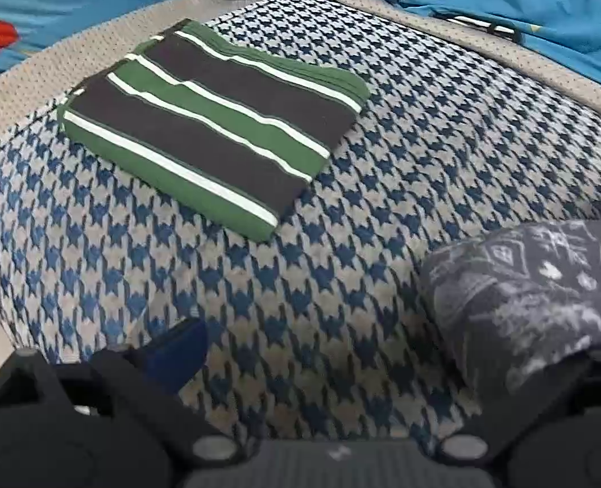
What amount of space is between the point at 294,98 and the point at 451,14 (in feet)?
0.92

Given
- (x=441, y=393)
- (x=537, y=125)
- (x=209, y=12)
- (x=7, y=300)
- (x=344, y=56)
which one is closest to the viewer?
(x=441, y=393)

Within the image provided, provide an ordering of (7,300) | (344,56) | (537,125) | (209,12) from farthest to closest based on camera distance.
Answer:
(209,12), (344,56), (537,125), (7,300)

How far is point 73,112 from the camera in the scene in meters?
0.27

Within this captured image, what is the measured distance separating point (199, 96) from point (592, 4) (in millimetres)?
434

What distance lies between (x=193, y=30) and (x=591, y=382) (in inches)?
14.65

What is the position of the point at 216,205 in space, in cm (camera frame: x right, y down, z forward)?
(-5.0, -2.2, 24.8)

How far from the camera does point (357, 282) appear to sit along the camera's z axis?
9.45 inches

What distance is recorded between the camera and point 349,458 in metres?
0.06

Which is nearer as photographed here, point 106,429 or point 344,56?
point 106,429

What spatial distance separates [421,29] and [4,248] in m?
0.48

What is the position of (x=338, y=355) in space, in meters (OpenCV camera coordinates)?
(0.019, 0.058, 0.213)

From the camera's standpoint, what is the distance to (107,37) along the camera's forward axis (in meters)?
0.39

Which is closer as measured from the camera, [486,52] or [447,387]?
[447,387]

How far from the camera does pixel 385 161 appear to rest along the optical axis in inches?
12.09

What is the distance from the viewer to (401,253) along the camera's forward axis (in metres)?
0.25

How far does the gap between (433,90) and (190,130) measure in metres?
0.23

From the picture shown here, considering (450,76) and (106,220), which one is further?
(450,76)

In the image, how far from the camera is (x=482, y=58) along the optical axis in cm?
41.8

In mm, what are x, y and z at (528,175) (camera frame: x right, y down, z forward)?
(184, -55, 305)

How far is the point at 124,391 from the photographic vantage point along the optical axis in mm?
78

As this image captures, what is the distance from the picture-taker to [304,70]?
315 mm

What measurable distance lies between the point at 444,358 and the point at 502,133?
0.23 m
